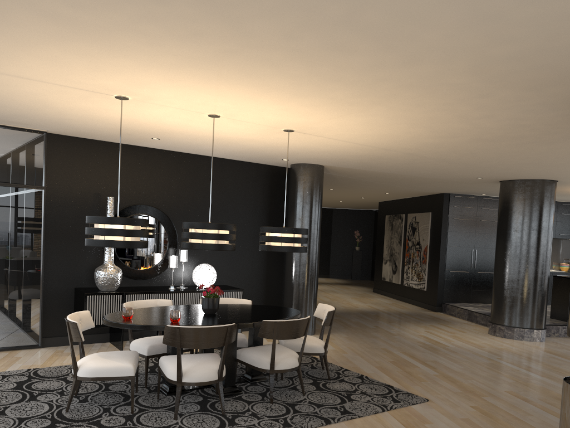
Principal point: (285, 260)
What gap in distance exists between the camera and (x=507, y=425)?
4390 mm

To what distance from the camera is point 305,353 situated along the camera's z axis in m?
5.36

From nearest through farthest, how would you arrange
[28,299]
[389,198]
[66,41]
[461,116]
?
[66,41]
[461,116]
[28,299]
[389,198]

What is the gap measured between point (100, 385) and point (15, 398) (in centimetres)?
75

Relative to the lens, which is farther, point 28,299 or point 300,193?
point 300,193

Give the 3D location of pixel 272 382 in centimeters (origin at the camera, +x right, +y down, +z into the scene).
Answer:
(-12, 114, 463)

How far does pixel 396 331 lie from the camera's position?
8.69m

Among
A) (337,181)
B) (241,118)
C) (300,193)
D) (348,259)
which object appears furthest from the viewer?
(348,259)

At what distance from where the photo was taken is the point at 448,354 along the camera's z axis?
23.2ft

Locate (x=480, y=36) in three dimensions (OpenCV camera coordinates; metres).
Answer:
(1.07, -1.23, 2.70)

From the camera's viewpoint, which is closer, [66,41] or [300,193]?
[66,41]

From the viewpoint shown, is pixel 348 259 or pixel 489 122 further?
pixel 348 259

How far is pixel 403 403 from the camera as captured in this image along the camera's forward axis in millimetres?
4797

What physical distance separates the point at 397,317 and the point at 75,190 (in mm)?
6714

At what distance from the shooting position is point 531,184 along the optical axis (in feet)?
27.1

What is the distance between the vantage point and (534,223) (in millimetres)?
8273

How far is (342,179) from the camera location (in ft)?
31.7

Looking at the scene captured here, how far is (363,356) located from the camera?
6.71 m

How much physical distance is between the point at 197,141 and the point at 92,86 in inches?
91.3

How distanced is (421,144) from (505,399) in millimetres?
2973

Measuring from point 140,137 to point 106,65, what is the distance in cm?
277

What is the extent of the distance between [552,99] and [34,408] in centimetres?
489

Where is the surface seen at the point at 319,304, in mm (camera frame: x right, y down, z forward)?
(417, 519, 5884)
